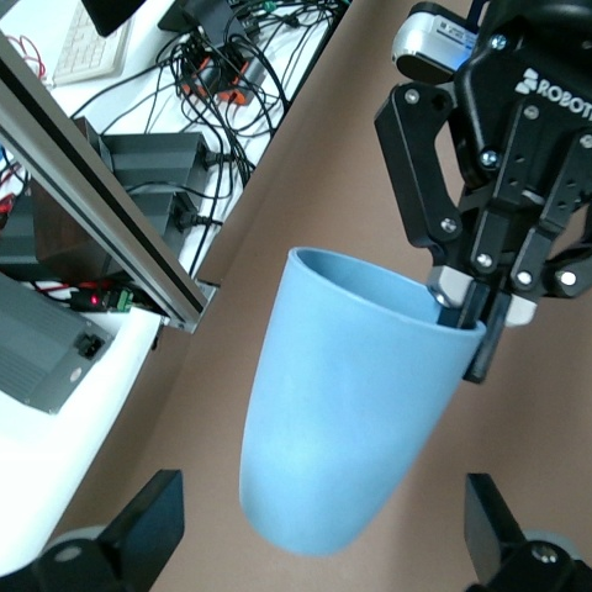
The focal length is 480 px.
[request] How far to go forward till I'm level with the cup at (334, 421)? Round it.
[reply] 1 in
